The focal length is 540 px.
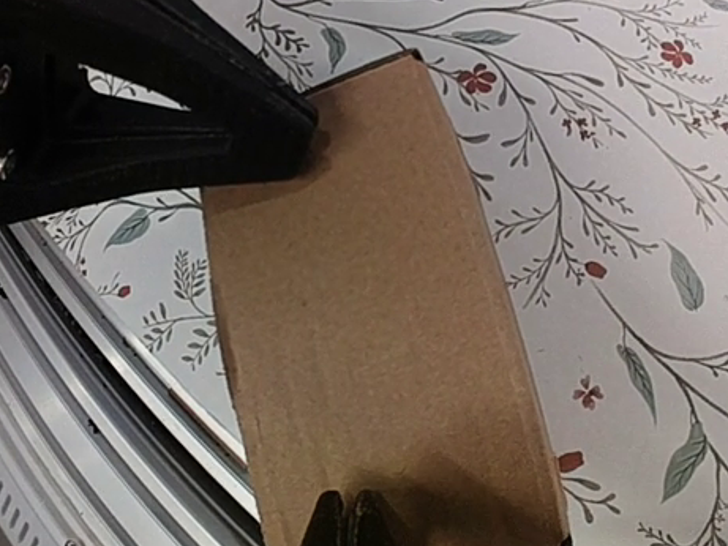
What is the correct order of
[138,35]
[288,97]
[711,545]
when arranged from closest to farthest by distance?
[138,35]
[288,97]
[711,545]

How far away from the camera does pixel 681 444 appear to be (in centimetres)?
16.6

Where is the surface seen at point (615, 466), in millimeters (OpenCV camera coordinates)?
(90, 71, 172)

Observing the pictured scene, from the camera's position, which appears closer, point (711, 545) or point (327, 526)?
point (327, 526)

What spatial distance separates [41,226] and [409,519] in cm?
28.8

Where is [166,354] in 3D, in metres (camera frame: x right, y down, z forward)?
(-0.091, 0.039, 0.238)

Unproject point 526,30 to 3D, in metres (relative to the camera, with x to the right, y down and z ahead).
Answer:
(0.072, -0.104, 0.210)

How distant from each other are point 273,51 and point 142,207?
10.4cm

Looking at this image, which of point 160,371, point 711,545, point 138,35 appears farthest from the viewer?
point 160,371

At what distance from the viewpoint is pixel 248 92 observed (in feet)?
0.302

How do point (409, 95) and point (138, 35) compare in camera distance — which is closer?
point (138, 35)

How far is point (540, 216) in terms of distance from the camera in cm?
19.7

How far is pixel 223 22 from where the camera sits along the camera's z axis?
0.871 ft

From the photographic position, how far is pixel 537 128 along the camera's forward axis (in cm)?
20.2

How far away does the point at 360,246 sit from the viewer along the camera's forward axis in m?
0.107

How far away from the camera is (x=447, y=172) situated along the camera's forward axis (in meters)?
0.104

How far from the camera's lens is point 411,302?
0.102 m

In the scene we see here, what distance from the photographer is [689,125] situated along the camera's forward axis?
182 millimetres

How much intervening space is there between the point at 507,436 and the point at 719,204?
0.147m

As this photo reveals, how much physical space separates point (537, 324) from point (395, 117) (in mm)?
111

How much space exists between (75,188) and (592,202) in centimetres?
17.3

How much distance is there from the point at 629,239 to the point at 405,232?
12.1cm
